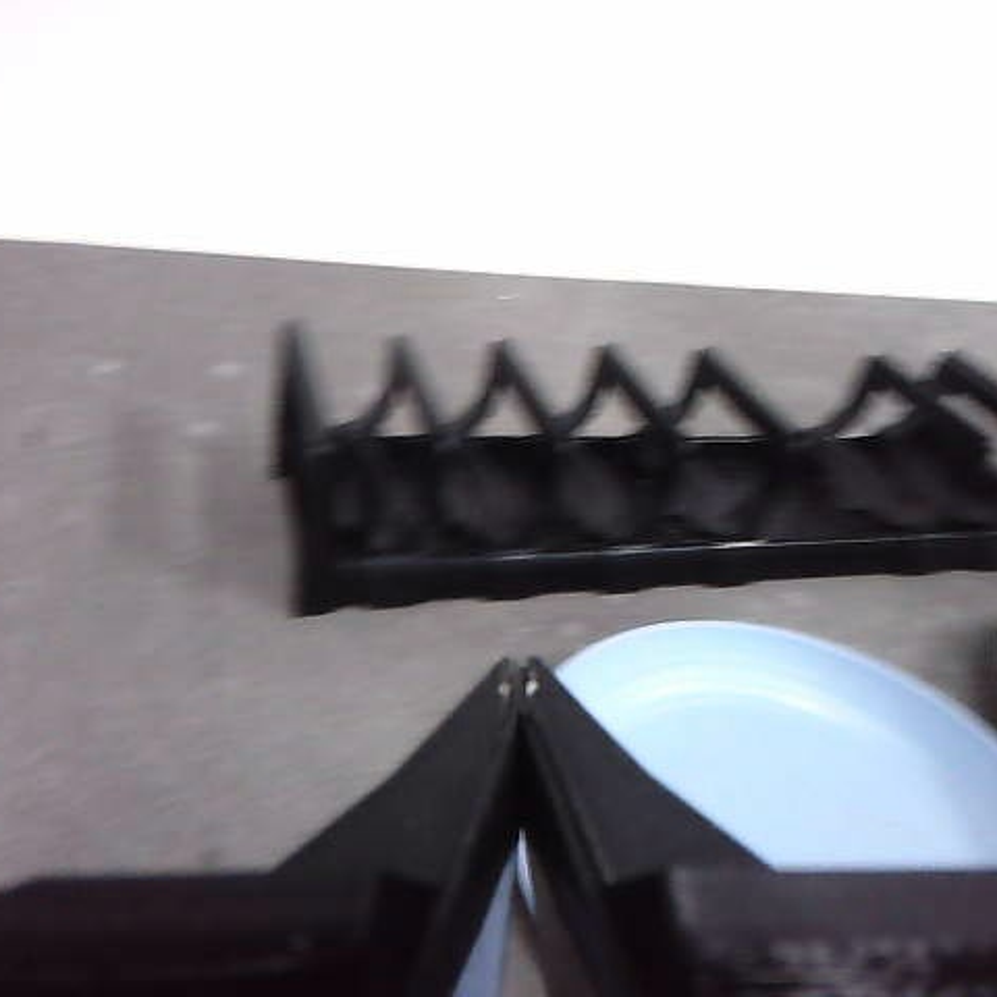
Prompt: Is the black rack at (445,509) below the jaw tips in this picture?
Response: No.

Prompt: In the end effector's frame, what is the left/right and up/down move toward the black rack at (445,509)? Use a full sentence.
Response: In the gripper's own frame, pointing the fingers straight at the black rack at (445,509) calls for a shift of 3.4cm to the left and 8.3cm down.

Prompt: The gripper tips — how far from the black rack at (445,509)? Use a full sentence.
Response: The black rack at (445,509) lies roughly 30.1cm from the fingertips.

